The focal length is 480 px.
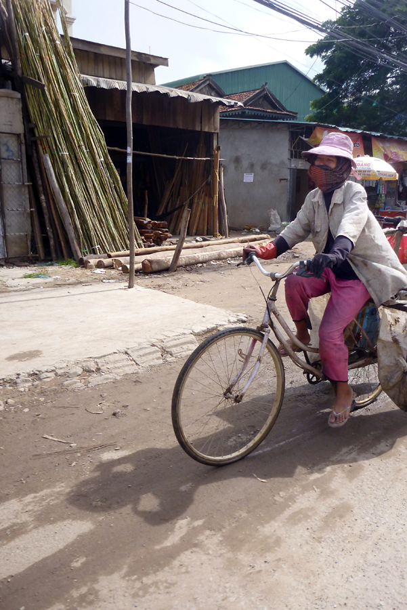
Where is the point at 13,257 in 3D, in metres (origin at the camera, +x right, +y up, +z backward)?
(-3.80, 0.95, -9.62)

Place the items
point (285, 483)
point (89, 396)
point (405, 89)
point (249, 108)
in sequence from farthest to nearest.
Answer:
point (405, 89)
point (249, 108)
point (89, 396)
point (285, 483)

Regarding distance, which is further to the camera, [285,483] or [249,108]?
[249,108]

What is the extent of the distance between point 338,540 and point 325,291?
1.65 metres

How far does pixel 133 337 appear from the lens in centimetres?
490

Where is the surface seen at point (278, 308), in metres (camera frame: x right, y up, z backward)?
(1.04, -0.04, -6.66)

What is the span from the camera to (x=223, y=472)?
283 cm

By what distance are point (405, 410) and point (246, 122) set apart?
16.6 metres

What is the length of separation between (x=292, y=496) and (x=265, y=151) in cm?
1753

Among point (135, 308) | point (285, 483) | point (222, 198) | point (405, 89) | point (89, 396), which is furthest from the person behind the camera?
point (405, 89)

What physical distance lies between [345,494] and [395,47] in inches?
1013

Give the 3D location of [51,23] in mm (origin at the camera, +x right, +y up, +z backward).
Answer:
(-2977, 5497, -9414)

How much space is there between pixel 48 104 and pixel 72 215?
217 cm

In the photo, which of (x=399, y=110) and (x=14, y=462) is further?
(x=399, y=110)

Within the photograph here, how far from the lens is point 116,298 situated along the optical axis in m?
6.73

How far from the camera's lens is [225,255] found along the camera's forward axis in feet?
34.6

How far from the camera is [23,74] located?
937 centimetres

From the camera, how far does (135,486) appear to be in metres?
2.68

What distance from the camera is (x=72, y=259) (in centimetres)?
969

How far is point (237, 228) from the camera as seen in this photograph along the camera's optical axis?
1911 cm

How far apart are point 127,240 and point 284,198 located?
9979mm

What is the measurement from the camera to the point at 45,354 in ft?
14.5
